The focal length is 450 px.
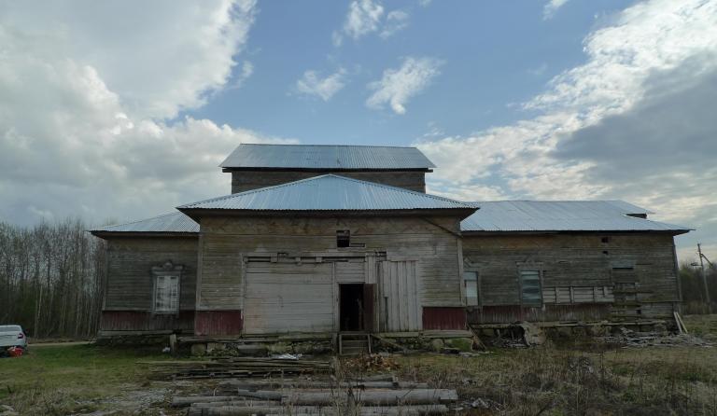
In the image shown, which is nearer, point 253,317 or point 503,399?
point 503,399

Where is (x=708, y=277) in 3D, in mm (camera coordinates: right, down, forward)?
(41449, 8245, 52781)

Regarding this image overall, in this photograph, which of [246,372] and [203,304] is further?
[203,304]

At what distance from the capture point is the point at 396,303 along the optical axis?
50.6ft

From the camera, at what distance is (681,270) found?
187 ft

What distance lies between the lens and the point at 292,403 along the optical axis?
6.77 meters

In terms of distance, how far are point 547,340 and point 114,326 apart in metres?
17.8

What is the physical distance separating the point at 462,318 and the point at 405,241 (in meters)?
3.32

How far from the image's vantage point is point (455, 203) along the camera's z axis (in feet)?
53.4

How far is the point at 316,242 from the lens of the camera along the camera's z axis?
15664 millimetres

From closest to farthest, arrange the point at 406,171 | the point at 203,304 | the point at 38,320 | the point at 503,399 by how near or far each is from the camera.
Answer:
1. the point at 503,399
2. the point at 203,304
3. the point at 406,171
4. the point at 38,320

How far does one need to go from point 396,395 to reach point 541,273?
1441cm

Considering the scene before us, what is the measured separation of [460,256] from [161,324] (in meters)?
12.6

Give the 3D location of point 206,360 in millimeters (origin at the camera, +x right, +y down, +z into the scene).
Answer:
(-4629, 4658, 13586)

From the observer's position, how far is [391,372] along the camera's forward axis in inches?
434

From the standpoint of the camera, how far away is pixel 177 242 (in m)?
19.4

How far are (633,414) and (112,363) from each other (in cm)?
1407

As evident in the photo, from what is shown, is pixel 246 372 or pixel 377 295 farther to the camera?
pixel 377 295

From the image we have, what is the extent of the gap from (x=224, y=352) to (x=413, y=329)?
6.28 meters

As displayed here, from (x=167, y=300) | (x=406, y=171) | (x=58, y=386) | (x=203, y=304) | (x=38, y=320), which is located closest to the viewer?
(x=58, y=386)

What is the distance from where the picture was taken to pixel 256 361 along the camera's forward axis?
1205 cm

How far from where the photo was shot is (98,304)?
37969 millimetres

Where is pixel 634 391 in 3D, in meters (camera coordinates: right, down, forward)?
(5.21, 3.46, 8.41)
